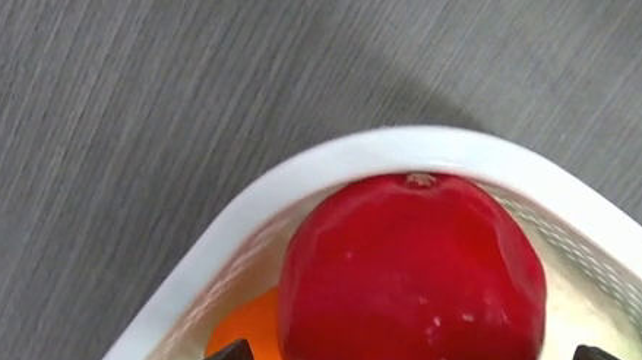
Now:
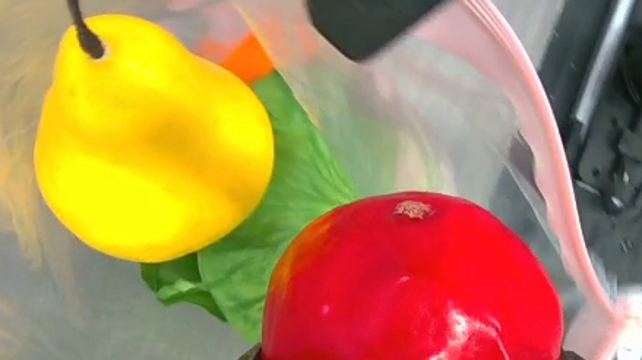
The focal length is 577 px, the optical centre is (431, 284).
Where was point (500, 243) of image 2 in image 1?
moved
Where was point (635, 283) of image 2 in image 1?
out of view
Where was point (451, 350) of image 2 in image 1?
moved
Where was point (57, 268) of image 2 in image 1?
out of view
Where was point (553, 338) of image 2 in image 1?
moved
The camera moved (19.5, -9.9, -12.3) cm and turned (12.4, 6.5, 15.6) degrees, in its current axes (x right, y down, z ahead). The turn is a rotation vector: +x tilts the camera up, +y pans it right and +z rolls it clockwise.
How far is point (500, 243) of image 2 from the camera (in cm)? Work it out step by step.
In image 1: it moved, so can't triangulate
Depth by eye ≈ 12.6 cm
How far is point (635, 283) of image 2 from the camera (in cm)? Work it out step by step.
In image 1: out of view, so can't triangulate
Depth by eye ≈ 46.1 cm
